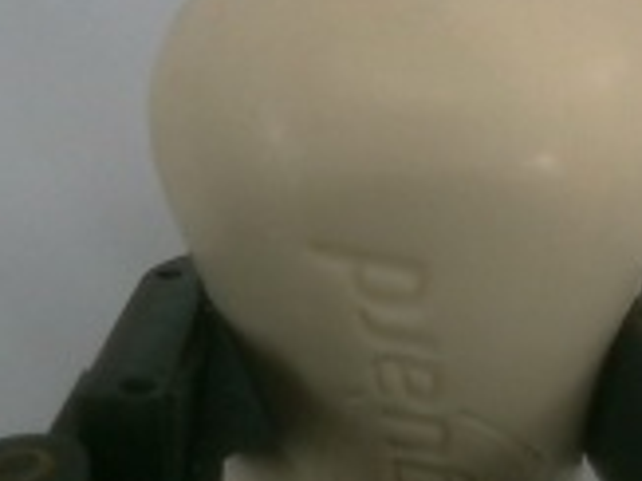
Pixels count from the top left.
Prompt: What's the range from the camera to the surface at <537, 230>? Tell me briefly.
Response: 74 millimetres or so.

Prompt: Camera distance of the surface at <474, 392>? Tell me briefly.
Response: 81 millimetres or so.

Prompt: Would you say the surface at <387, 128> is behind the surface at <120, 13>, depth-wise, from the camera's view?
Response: No.

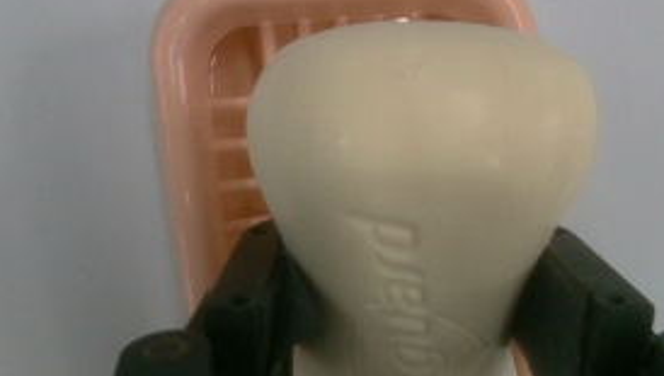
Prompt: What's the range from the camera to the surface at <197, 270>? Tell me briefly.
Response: 120 millimetres or so.

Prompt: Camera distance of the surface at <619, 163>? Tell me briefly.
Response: 160 millimetres or so.

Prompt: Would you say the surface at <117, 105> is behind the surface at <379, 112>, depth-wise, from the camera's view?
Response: Yes.

